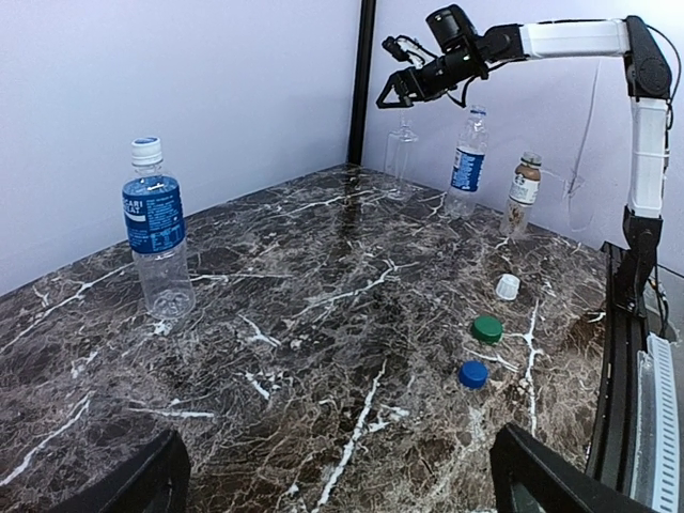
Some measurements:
### From this vantage point, how far off is the point at 387,453? Measure in centimeters. Round it. Just the number.
28

### Depth estimate for the point at 263,111, please. Measure in centimeters. Round it. Just the number.
74

### does the camera sit more than 100 cm from the point at 274,63
Write 1 for yes and 0 for no.
0

### Depth order question: does the point at 295,42 come after the point at 196,307 going away from the camera? Write 1 for yes and 0 for no.
1

